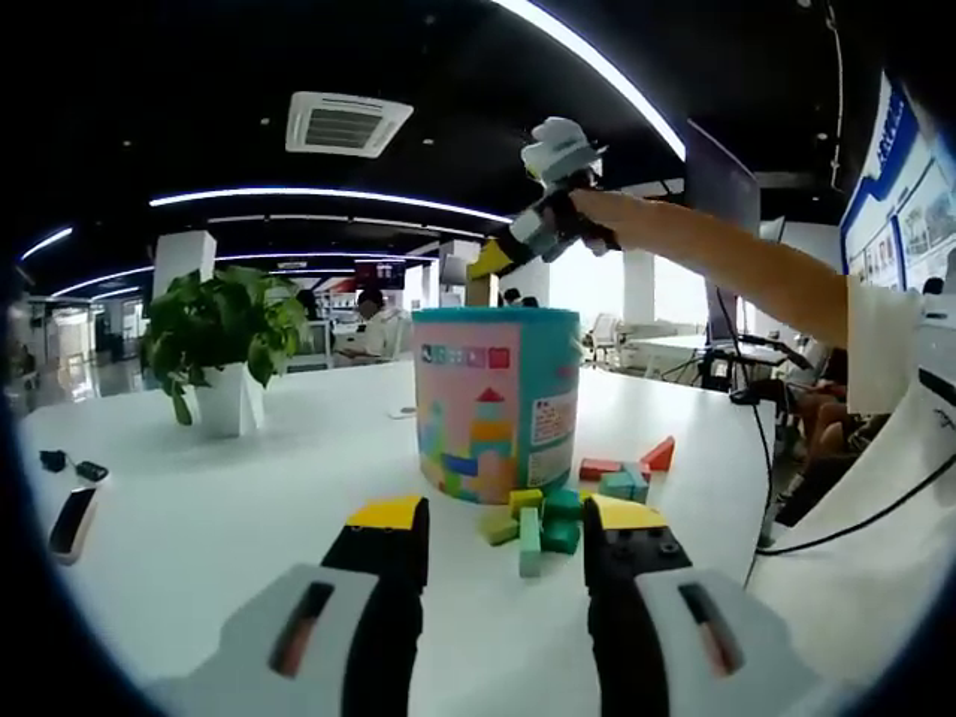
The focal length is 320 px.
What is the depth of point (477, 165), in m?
3.475
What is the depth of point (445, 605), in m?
0.175
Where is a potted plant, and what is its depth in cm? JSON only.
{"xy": [236, 342], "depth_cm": 36.5}
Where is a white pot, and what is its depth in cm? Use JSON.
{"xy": [230, 404], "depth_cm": 39.2}
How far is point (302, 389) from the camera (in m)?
0.747
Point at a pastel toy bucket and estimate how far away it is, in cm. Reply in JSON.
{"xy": [496, 369], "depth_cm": 28.8}
